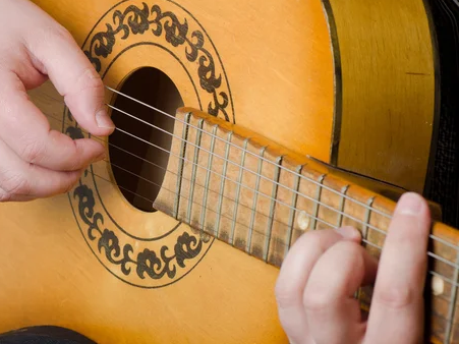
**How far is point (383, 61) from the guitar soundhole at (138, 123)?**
7.1 inches.

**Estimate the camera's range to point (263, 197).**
20.2 inches.

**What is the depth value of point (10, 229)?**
27.4 inches.

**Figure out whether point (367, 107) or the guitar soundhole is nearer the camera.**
Point (367, 107).

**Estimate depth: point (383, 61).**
20.4 inches.

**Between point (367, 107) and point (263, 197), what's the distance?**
2.5 inches.

